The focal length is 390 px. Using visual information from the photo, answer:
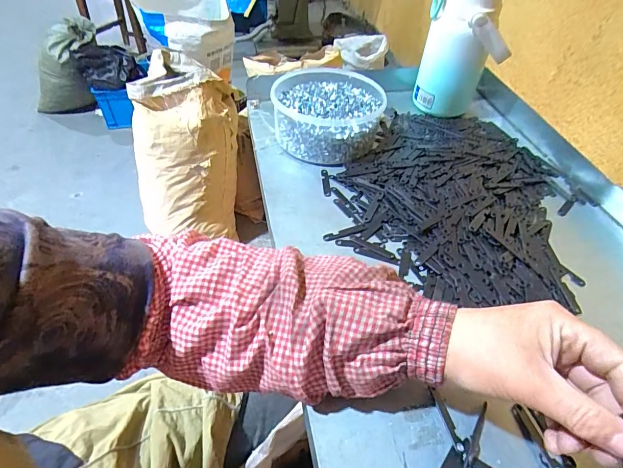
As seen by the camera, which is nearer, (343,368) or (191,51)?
(343,368)

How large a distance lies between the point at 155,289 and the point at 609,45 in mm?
1541

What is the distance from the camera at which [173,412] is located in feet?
1.636

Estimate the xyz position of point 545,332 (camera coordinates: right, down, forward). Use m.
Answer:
(0.140, 0.059, 0.232)

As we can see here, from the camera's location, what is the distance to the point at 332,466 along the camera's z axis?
0.878ft

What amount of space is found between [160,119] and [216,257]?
3.185ft

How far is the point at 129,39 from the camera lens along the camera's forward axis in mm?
2417

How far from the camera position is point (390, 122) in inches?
23.61

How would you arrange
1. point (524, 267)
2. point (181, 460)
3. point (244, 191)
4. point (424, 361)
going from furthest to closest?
point (244, 191) → point (181, 460) → point (524, 267) → point (424, 361)

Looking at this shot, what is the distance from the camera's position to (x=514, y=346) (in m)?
0.228

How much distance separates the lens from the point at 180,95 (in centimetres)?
110.3

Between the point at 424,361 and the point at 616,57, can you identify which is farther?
the point at 616,57

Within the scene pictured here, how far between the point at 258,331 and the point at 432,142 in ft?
1.321

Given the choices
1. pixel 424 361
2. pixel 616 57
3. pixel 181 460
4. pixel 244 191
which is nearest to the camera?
pixel 424 361

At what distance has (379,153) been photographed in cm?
52.3

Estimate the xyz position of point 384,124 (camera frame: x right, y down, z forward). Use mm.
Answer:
(113, -169, 596)

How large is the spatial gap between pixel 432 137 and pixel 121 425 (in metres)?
0.556

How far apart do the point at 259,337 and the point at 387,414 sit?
116 millimetres

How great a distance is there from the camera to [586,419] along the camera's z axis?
0.674 feet

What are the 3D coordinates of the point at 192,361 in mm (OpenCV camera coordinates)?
(-89, 95, 290)

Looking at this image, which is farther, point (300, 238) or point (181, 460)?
point (181, 460)

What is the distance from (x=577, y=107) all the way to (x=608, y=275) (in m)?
1.253

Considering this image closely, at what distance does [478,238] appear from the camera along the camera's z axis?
0.406 meters
